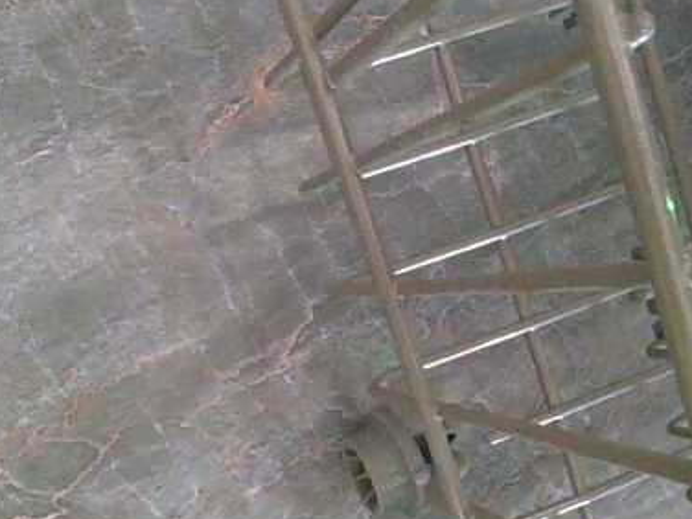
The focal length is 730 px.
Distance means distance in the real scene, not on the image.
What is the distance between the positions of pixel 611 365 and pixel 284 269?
0.448ft

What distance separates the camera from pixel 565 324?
271 millimetres

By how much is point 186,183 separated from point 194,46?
1.67 inches

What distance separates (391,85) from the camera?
253 mm

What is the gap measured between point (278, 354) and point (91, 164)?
80 mm

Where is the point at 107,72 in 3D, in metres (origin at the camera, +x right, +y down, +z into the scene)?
(-0.070, -0.055, 0.219)

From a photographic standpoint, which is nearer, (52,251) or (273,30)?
(52,251)

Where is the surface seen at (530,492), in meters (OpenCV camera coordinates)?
(0.068, 0.086, 0.260)

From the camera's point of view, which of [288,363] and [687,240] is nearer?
[288,363]

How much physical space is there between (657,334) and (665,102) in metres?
0.099

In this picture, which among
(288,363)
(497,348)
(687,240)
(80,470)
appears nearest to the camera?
(80,470)

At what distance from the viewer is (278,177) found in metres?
0.236

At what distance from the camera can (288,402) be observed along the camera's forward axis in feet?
0.757

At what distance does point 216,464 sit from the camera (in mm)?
221

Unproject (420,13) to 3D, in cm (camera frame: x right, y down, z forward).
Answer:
(1.3, -4.2, 12.6)

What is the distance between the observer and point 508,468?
0.258 metres

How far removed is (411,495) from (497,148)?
0.128m

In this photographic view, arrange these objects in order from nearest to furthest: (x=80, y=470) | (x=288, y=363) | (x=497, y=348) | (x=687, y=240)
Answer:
(x=80, y=470)
(x=288, y=363)
(x=497, y=348)
(x=687, y=240)

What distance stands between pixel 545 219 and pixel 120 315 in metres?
0.155

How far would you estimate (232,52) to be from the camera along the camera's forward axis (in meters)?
0.233

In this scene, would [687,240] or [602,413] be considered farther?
[687,240]

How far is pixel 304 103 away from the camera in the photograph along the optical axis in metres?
0.240

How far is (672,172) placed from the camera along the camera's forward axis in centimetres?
29.5
